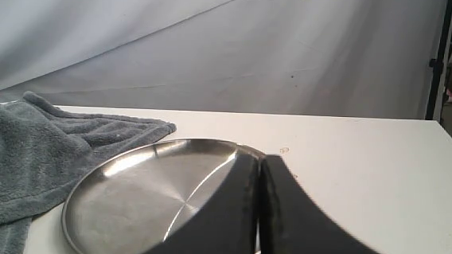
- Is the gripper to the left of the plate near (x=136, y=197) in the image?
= Nope.
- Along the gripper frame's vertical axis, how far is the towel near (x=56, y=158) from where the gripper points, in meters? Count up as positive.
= -0.169
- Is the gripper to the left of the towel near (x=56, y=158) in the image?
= Nope.
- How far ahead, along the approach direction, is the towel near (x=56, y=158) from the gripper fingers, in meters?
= 0.329
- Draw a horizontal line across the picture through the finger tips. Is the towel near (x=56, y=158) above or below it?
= Above.
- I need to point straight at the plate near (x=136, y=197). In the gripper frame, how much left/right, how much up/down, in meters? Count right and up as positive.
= -0.140, -0.208
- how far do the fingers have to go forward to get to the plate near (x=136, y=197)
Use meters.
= 0.302
